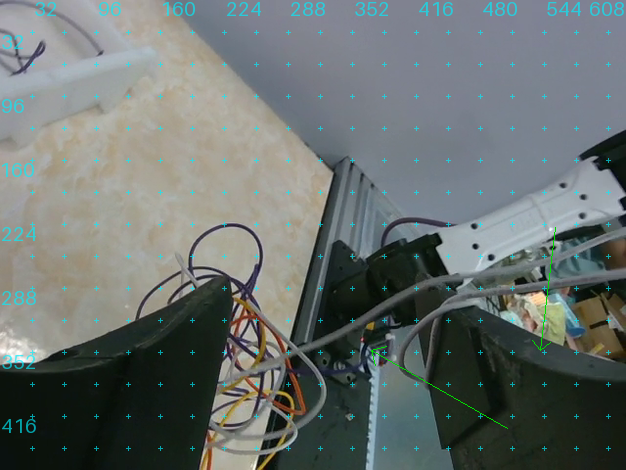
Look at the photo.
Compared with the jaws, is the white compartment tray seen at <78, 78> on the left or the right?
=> Left
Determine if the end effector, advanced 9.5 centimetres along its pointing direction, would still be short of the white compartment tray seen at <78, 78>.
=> Yes
